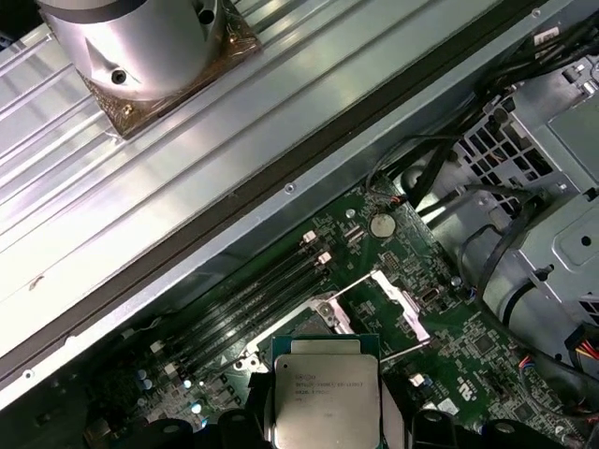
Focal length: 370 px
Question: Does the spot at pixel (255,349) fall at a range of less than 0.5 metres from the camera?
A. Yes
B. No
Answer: A. Yes

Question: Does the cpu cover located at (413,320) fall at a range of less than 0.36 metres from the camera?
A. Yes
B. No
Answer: A. Yes

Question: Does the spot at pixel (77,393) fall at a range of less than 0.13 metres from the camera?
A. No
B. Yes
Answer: A. No

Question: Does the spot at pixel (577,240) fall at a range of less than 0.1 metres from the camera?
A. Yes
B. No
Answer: B. No

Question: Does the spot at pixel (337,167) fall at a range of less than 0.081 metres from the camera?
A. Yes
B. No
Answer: B. No

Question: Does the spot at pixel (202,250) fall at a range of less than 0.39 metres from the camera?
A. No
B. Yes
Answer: B. Yes

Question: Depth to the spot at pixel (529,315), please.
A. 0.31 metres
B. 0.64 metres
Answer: A. 0.31 metres

